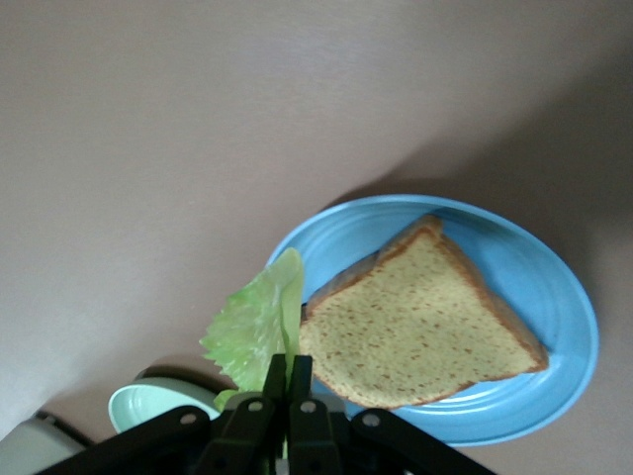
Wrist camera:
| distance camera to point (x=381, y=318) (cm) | 23 |
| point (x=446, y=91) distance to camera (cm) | 18 |
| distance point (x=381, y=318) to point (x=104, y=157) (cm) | 23 |
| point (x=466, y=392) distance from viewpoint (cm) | 26 |
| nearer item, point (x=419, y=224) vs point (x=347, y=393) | point (x=419, y=224) |
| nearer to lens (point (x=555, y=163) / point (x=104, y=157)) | point (x=555, y=163) |
